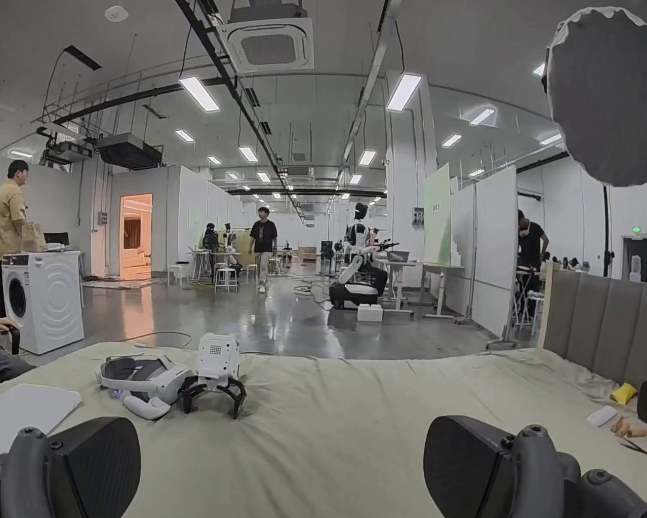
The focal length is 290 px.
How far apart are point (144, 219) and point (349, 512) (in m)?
7.648

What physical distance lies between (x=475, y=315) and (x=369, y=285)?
5.086 ft

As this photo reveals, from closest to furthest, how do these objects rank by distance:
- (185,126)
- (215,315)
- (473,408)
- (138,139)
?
(473,408), (215,315), (138,139), (185,126)

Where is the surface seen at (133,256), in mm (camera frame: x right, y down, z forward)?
(-4737, -149, 6156)

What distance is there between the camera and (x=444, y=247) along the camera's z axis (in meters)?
3.762

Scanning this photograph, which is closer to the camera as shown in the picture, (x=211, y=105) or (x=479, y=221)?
(x=479, y=221)

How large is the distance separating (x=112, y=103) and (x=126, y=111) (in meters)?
1.773

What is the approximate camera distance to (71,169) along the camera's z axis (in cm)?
516.8

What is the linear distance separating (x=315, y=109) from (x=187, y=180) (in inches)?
143.75

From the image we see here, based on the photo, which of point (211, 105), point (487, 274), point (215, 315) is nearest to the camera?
point (487, 274)

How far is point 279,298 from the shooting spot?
15.357ft

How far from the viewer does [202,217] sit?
703.5cm

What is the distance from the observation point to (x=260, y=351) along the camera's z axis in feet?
7.613

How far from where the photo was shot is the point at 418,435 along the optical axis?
540 mm

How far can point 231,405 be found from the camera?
624 mm

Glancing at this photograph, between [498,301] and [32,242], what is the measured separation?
433.7 centimetres

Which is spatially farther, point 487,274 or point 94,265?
point 94,265

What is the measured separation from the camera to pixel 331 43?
4.530 m

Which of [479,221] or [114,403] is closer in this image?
[114,403]

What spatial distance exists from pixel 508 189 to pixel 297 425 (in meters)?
2.945

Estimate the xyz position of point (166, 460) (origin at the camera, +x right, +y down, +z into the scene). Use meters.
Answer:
(-0.277, 0.369, 0.381)

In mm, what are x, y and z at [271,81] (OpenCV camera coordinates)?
(-1069, -4187, 5866)

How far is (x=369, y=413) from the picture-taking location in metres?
0.634
